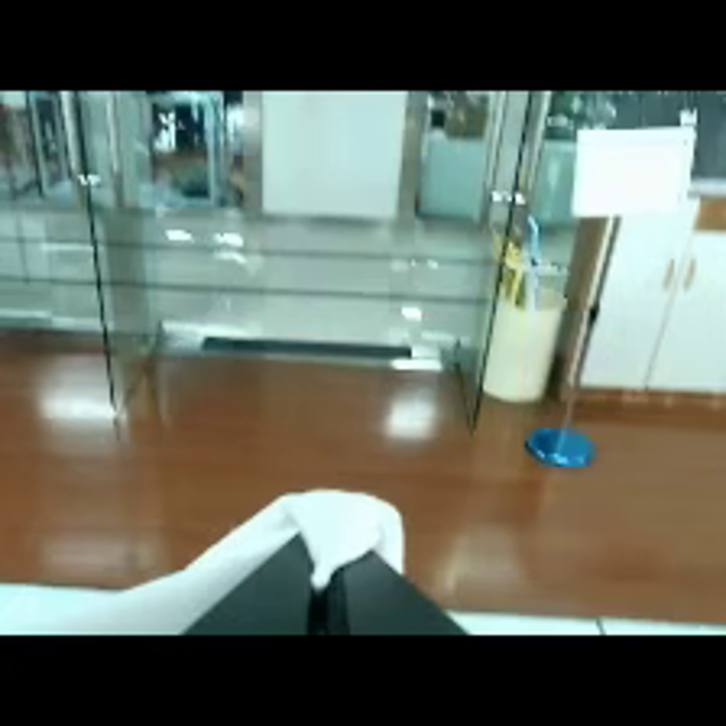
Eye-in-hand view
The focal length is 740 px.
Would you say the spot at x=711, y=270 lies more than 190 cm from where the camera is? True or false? True.
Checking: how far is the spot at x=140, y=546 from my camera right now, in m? Approx. 1.779 m.
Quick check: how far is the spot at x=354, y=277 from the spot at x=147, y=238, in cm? Approx. 80.0 cm.
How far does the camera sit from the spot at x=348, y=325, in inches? Approx. 116.5 in.
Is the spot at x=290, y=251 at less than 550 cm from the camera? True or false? True.
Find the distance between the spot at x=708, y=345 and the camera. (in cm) Approx. 259.3 cm.
